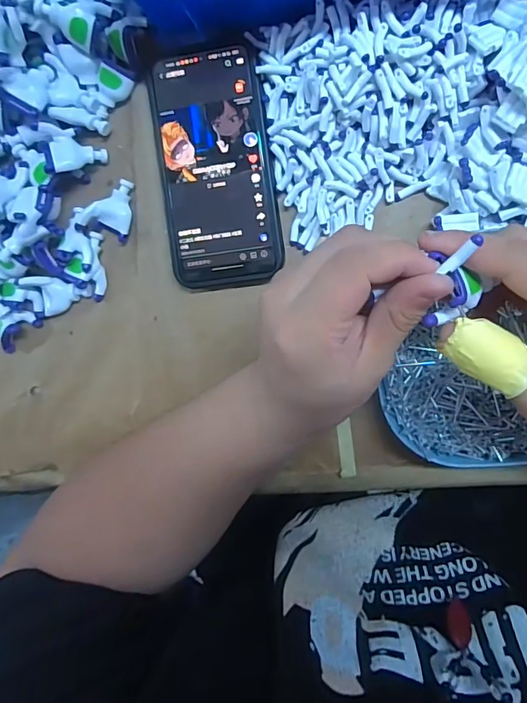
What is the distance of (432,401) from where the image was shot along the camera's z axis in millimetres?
285

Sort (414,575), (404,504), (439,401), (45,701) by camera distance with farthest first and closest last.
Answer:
(404,504), (414,575), (439,401), (45,701)

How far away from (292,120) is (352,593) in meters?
0.302

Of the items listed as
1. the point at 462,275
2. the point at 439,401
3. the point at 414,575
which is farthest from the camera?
the point at 414,575

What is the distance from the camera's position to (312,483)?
13.33 inches

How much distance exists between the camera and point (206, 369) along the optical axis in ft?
1.137

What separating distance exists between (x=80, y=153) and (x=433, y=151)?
242 millimetres

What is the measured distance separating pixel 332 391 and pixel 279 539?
169 mm

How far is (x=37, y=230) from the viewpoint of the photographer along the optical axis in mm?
318

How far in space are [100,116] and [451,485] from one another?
0.363m

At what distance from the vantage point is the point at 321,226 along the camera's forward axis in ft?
0.956

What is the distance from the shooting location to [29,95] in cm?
30.0

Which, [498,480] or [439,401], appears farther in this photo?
[498,480]

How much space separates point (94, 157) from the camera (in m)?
0.325

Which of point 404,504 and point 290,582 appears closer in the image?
point 290,582

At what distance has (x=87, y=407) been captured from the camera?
0.367 metres

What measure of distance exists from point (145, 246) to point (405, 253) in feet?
0.714

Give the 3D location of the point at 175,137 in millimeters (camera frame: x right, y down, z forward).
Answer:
(-60, -149, 306)

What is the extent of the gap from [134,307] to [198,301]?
4.9 cm

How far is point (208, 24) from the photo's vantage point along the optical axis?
28.2 cm

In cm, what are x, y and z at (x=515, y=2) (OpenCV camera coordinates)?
(14.9, -20.6, 22.7)

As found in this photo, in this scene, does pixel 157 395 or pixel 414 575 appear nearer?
pixel 414 575

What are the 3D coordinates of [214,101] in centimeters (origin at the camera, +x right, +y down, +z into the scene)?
(-3.3, -17.1, 29.4)
